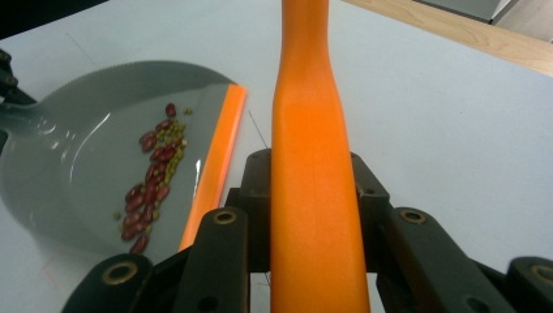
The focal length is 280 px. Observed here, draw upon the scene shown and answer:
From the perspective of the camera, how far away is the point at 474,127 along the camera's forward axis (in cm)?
23.4

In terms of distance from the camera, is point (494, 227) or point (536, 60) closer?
point (494, 227)

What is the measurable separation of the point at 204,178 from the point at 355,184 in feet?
0.492

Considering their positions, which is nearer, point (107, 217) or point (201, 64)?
point (107, 217)

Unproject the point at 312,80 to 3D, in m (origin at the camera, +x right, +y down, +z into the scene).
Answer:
(0.012, -0.025, 0.093)

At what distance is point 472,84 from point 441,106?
47 millimetres

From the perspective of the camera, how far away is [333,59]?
0.303 meters

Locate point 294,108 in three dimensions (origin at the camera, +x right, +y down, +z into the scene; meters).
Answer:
(0.006, -0.015, 0.089)

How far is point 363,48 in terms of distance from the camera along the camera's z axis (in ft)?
1.022

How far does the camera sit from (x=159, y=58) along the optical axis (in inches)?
12.78

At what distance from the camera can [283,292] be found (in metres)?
0.066

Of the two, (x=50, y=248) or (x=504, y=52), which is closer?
(x=50, y=248)

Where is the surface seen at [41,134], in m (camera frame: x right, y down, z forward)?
(-0.190, -0.017, 0.227)

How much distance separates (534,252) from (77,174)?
0.329 meters

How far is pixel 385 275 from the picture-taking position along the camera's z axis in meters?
0.073

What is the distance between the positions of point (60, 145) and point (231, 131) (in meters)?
0.147

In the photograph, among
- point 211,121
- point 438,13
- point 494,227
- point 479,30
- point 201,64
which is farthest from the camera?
point 438,13

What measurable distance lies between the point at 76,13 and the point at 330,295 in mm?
510

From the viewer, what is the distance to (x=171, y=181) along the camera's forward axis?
22.1 cm

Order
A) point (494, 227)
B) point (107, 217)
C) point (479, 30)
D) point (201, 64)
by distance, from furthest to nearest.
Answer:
1. point (479, 30)
2. point (201, 64)
3. point (107, 217)
4. point (494, 227)

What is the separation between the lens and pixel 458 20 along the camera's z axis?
36.8cm

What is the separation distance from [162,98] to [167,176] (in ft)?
0.313

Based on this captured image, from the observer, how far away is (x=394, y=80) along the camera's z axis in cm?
27.7
